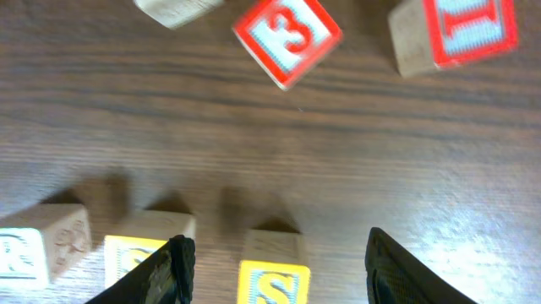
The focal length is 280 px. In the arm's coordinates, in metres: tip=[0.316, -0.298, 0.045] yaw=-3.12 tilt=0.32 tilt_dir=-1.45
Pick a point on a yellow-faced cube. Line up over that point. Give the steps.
Yellow-faced cube: at (275, 270)
Spot straight below the gripper: (272, 202)
Error right in the image ≈ 0.003 m
Error up in the image ≈ -0.020 m
Image right, in the arm's axes = (cos(yaw), sin(yaw)) = (cos(-3.12), sin(-3.12)) = (-1.000, -0.022)
Image up, in the arm's axes = (-sin(yaw), cos(yaw)) = (0.022, -1.000)
Move = error right * image right + error up * image up = 0.003 * (-1.000, -0.022) + (-0.020) * (0.022, -1.000) = (-0.003, 0.020) m
Goal = tip + move = (0.316, -0.298) + (-0.003, 0.020) = (0.313, -0.278) m
Distance to move = sqrt((-0.003)^2 + 0.020^2) = 0.02022 m
Lined up already (within 0.02 m)? 0.02022 >= 0.02, so no
